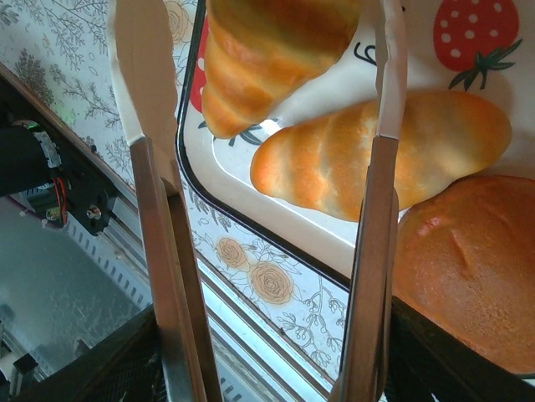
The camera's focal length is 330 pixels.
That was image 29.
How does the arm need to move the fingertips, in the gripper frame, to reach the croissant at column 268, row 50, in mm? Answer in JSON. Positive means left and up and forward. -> {"left_mm": 3, "up_mm": 67, "forward_mm": 94}
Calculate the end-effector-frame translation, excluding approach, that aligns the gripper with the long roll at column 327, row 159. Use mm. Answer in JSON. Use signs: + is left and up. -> {"left_mm": -26, "up_mm": 19}
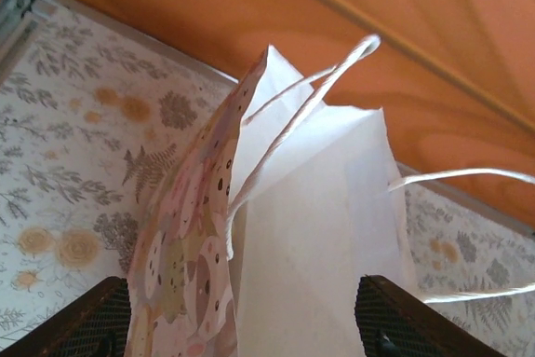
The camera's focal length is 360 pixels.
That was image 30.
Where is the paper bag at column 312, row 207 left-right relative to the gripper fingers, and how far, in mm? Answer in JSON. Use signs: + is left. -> {"left_mm": -61}
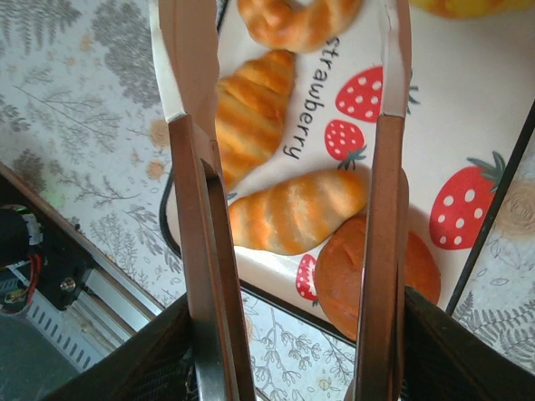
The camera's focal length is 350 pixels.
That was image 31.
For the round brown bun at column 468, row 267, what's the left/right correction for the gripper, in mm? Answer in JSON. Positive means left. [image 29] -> {"left_mm": -81}
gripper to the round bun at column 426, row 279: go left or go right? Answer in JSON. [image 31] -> {"value": "right"}
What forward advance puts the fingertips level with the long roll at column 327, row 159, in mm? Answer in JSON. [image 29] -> {"value_mm": 82}
